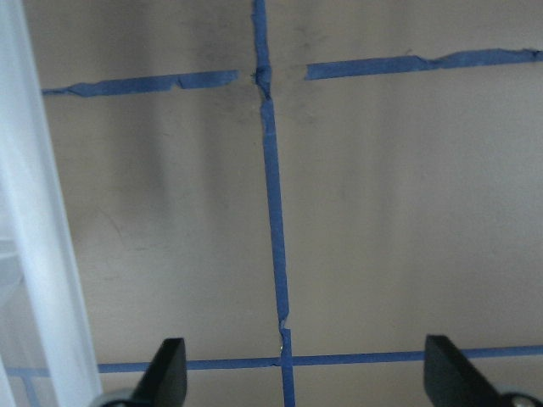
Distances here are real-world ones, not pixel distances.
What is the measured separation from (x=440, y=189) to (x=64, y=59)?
0.280 m

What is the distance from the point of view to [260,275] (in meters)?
0.317

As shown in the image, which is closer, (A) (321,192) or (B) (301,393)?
(A) (321,192)

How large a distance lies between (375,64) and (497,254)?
17.6cm

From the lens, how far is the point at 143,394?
10.9 cm

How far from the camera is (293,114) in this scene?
27.3 cm

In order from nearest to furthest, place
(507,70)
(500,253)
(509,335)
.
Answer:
1. (507,70)
2. (500,253)
3. (509,335)

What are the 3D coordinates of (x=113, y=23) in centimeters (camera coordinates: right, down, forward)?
(-10.7, -11.6, 25.6)

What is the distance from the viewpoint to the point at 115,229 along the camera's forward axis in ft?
1.006

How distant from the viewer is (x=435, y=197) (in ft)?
0.953

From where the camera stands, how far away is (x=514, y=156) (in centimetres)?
27.9

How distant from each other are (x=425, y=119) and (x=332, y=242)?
0.367ft

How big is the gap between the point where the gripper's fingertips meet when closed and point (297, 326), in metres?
0.179

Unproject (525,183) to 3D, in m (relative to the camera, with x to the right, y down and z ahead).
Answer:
(0.182, -0.013, 0.285)

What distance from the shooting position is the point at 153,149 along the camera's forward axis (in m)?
0.284

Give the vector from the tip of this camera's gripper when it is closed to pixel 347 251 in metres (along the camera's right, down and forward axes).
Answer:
(0.045, -0.020, 0.148)

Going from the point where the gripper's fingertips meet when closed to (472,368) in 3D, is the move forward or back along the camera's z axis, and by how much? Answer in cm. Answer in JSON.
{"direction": "back", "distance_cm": 4.0}

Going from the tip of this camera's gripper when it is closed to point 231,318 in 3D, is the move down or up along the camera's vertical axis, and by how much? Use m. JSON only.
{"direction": "down", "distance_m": 0.040}

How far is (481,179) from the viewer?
285 mm

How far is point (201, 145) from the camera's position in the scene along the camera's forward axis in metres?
0.282

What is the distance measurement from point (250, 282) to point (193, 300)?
52mm

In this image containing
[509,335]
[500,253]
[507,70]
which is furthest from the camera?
[509,335]

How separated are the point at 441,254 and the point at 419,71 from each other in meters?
0.140

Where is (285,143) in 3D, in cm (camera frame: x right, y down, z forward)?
(0.6, -4.1, 28.0)

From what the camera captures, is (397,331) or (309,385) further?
(309,385)

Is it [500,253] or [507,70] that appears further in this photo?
[500,253]

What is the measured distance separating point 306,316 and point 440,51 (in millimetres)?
224
